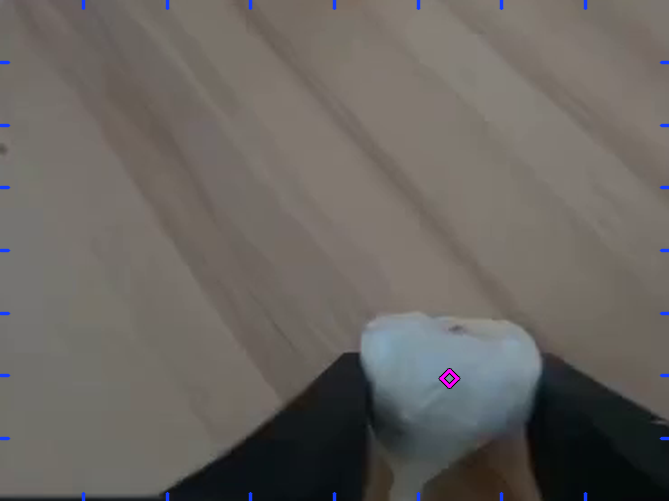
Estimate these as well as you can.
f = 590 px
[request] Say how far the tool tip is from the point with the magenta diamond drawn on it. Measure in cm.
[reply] 1.6
